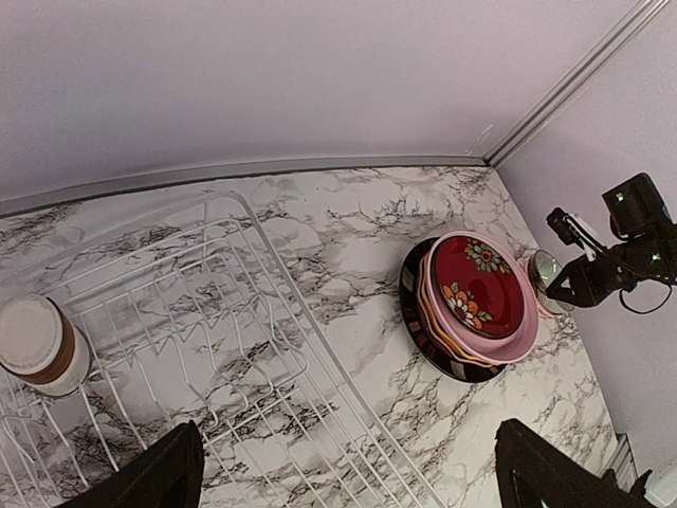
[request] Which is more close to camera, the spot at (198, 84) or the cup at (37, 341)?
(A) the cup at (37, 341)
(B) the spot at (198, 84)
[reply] (A) the cup at (37, 341)
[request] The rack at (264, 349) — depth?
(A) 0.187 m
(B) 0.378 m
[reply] (B) 0.378 m
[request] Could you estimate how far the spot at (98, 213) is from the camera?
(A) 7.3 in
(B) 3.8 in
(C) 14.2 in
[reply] (C) 14.2 in
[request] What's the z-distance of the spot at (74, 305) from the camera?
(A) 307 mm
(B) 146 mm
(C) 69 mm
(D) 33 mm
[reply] (A) 307 mm
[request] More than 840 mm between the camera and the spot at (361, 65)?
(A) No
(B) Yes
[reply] (A) No
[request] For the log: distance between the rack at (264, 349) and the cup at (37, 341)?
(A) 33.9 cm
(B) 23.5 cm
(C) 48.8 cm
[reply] (B) 23.5 cm
